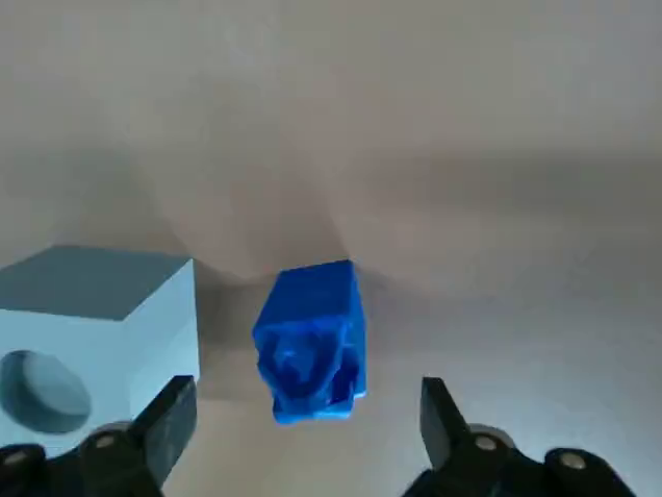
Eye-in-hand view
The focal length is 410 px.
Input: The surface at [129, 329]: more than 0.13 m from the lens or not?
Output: yes
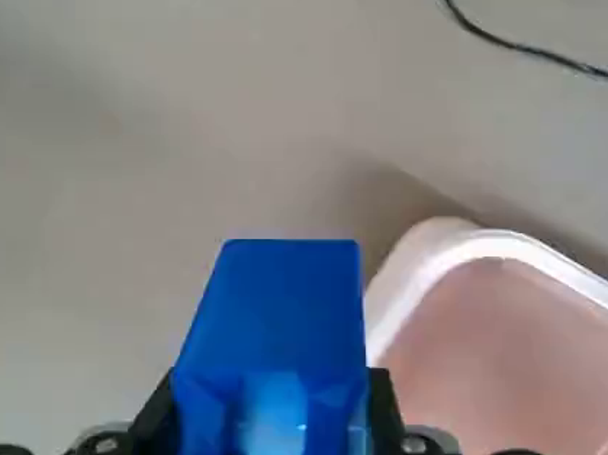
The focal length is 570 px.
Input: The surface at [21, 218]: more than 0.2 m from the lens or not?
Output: yes
